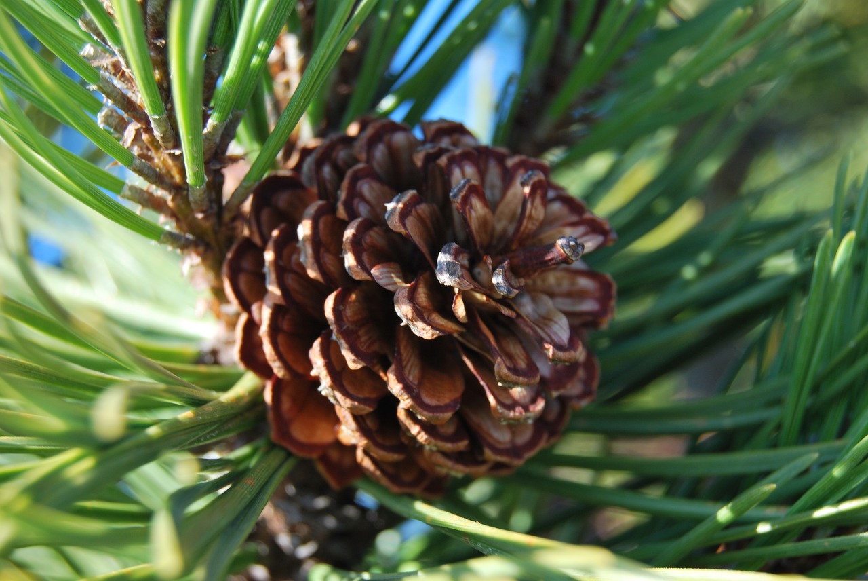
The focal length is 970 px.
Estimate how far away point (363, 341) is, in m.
0.121
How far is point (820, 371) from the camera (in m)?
0.137
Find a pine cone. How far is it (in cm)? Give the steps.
Pixel: (418, 305)
Opposite edges: (233, 249), (595, 360)
Size in the image = sqrt((595 - 233)**2 + (360 - 249)**2) = 379 px
Physical size ~ 5.0 cm
Distance = focal length * physical size / size in the image = 970 * 5.0 / 379 = 12.8 cm
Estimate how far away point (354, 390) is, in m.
0.122
